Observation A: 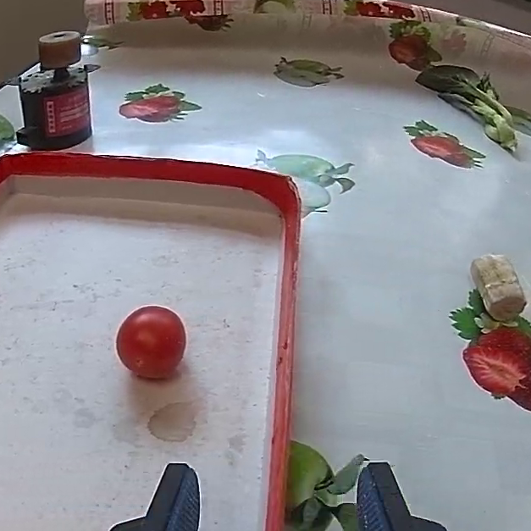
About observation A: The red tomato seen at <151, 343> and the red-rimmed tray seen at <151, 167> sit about 0.151 m from each other.
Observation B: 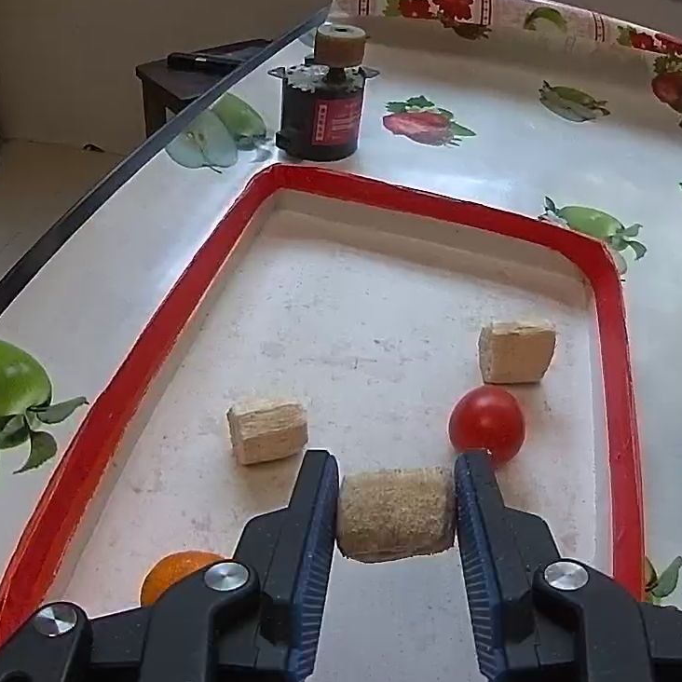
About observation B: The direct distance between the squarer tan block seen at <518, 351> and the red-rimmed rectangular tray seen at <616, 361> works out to 0.053 m.
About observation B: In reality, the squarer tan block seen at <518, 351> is 0.036 m wide.
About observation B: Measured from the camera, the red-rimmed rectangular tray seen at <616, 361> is 0.264 m away.
